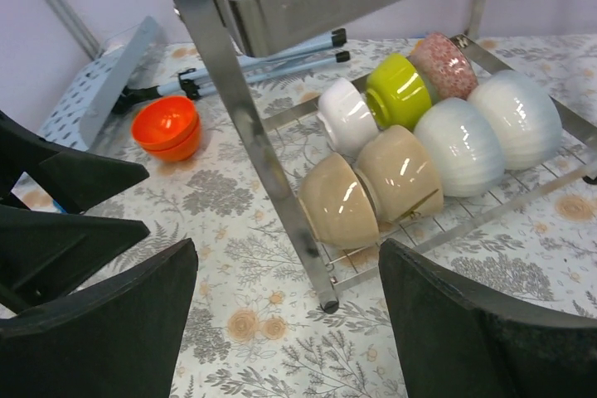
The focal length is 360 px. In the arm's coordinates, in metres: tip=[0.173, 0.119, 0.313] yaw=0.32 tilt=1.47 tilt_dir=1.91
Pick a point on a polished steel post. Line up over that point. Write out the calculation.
Polished steel post: pixel (201, 18)
Spot straight below the gripper: (347, 369)
Offset right in the picture ≈ -0.039 m
Offset up in the picture ≈ 0.124 m
Picture right, in the arm's axes = (cos(yaw), sin(yaw)) = (cos(0.32), sin(0.32)) = (0.949, 0.315)
Picture up, in the arm's axes = (-sin(yaw), cos(yaw)) = (-0.315, 0.949)
Move = offset right * picture right + offset up * picture up = -0.039 * (0.949, 0.315) + 0.124 * (-0.315, 0.949) = (-0.076, 0.105) m
New position = tip + move = (0.173, 0.119) + (-0.076, 0.105) = (0.097, 0.224) m
Distance to move = sqrt((-0.076)^2 + 0.105^2) = 0.130 m
Lined up to begin with (within 0.02 m)? 0.130 >= 0.02, so no
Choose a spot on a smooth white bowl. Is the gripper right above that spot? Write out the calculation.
Smooth white bowl: pixel (511, 99)
Spot straight below the gripper: (347, 369)
Offset right in the picture ≈ 0.205 m
Offset up in the picture ≈ 0.232 m
Picture right, in the arm's axes = (cos(yaw), sin(yaw)) = (cos(0.32), sin(0.32)) = (0.949, 0.315)
Picture up, in the arm's axes = (-sin(yaw), cos(yaw)) = (-0.315, 0.949)
Move = offset right * picture right + offset up * picture up = 0.205 * (0.949, 0.315) + 0.232 * (-0.315, 0.949) = (0.121, 0.285) m
New position = tip + move = (0.173, 0.119) + (0.121, 0.285) = (0.294, 0.404) m
Distance to move = sqrt(0.121^2 + 0.285^2) = 0.310 m
Lined up (within 0.02 m)? 0.310 >= 0.02, so no
